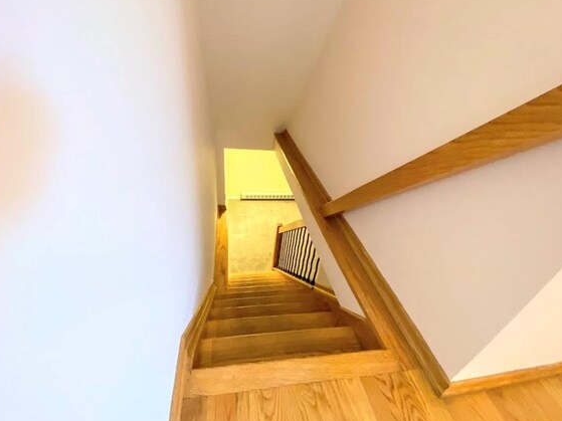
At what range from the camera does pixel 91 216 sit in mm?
356

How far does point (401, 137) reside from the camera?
110cm

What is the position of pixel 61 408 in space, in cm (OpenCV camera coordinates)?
(-26, 23, 28)

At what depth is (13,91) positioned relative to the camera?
0.23 metres

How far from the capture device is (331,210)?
1.61 metres

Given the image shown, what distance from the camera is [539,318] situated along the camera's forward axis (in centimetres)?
69

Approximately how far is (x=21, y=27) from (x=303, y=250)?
9.10ft

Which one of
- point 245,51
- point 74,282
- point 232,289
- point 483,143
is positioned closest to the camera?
point 74,282

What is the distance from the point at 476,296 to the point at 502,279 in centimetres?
11

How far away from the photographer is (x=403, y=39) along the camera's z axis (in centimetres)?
110

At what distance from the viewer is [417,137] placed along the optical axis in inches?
40.0

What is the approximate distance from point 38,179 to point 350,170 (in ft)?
4.83

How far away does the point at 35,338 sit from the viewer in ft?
0.82

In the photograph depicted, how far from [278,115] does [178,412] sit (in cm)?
257

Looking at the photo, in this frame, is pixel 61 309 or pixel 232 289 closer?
pixel 61 309

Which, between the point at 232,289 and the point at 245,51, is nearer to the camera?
the point at 245,51

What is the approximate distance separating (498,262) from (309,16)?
172cm

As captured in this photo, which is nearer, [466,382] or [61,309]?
[61,309]

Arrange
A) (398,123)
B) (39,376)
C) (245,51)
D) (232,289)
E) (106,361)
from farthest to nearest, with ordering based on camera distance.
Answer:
1. (232,289)
2. (245,51)
3. (398,123)
4. (106,361)
5. (39,376)

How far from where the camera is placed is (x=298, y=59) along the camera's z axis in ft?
6.49

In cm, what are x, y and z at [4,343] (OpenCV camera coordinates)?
(-24, 12, 22)

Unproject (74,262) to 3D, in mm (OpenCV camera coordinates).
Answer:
(-259, 66, 312)

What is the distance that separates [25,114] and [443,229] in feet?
3.45
